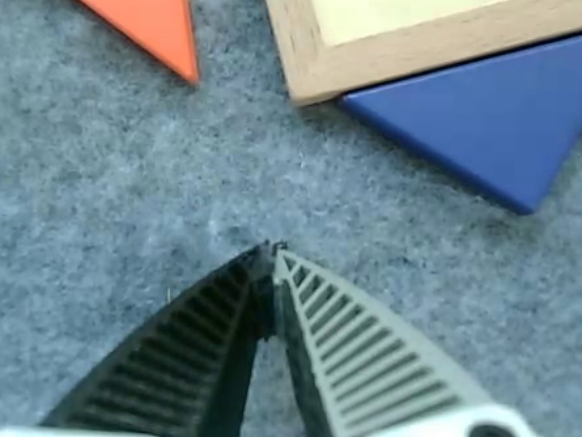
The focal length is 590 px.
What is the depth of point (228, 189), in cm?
13.3
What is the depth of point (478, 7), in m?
0.132
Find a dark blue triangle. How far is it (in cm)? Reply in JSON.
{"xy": [492, 115], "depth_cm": 12.4}
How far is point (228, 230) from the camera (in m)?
0.133
